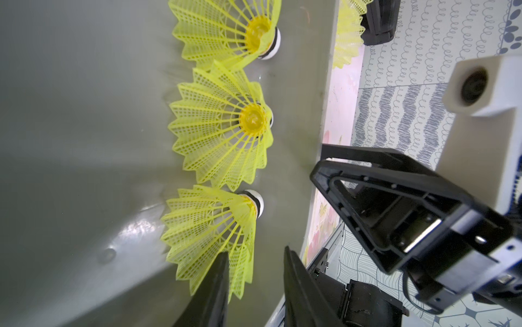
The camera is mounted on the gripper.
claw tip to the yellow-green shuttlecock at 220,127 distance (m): 0.085
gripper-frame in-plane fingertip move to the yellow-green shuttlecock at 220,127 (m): 0.027 left and 0.047 up
